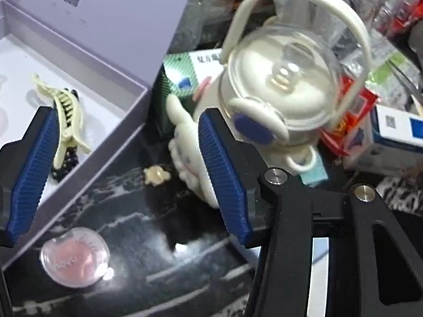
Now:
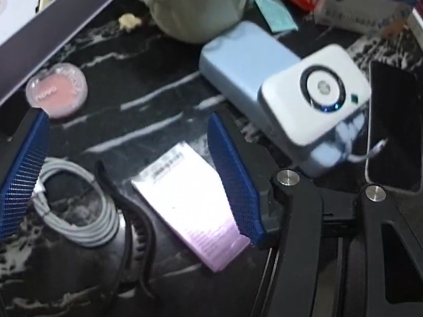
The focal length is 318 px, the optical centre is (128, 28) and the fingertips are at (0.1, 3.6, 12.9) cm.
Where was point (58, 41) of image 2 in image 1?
[74, 194]
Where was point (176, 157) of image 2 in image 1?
out of view
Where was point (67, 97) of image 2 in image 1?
[87, 267]
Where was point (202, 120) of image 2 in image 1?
[228, 291]
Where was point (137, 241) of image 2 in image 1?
out of view
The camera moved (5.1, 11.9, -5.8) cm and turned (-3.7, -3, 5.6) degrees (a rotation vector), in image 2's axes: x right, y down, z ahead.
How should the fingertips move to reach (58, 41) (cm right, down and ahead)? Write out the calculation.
In image 1: (74, 194)
Lens distortion: too large to triangulate
Estimated depth ≈ 31.6 cm
Right of the camera ≈ -7.2 cm
Down from the camera ≈ 1.2 cm
Offset = (right, down, depth) − fingertips = (-7.2, 1.2, 31.6) − (0.1, 3.6, 12.9) = (-7.3, -2.4, 18.7) cm
Is that point where the fingertips would close? no
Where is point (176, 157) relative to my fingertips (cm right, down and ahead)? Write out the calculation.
In image 1: out of view, so can't triangulate
Estimated depth ≈ 21.5 cm
Right of the camera ≈ 3.4 cm
Down from the camera ≈ 9.3 cm
Offset = (right, down, depth) − fingertips = (3.4, 9.3, 21.5) − (0.1, 3.6, 12.9) = (3.3, 5.7, 8.6) cm
Is that point where the fingertips would close? no
